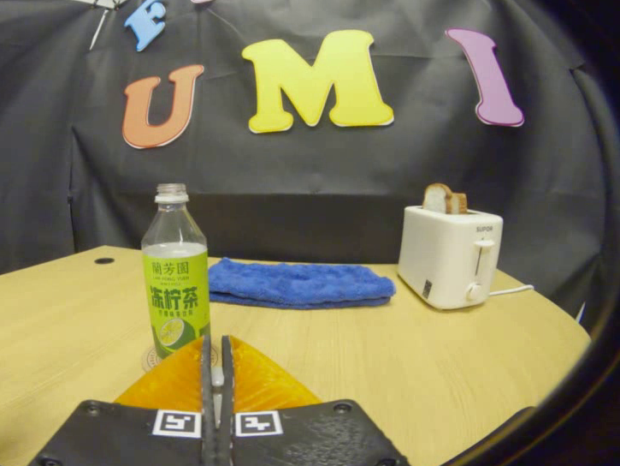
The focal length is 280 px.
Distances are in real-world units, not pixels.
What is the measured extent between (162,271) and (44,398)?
0.204 m

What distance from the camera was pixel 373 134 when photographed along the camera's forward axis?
2.212ft

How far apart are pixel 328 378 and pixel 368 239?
1.684 feet

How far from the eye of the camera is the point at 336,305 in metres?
0.446

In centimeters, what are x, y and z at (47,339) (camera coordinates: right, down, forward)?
(-33.3, 17.2, 22.5)

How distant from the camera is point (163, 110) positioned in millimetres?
782

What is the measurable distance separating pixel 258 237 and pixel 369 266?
32.4 centimetres

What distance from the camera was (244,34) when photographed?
68.3cm

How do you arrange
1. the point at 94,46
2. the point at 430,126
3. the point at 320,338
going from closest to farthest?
1. the point at 320,338
2. the point at 430,126
3. the point at 94,46

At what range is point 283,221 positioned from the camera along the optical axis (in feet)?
2.530

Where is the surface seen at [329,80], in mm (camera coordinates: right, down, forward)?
(89, -455, 667)

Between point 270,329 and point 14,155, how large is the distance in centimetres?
113.6

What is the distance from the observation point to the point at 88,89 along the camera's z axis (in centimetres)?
80.3

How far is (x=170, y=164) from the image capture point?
808 mm

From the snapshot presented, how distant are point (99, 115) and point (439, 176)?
1.247 meters

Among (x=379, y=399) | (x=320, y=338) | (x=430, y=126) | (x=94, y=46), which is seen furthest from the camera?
(x=94, y=46)

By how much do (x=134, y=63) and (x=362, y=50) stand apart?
86.9cm

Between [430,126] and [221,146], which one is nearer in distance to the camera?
[430,126]

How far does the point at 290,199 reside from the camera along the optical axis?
75.0 cm

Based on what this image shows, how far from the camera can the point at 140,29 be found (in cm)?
74.7

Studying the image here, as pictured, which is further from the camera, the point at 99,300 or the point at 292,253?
the point at 292,253

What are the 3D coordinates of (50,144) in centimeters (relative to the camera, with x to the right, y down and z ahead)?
(-101.0, -44.4, 72.9)

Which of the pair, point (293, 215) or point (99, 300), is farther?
point (293, 215)
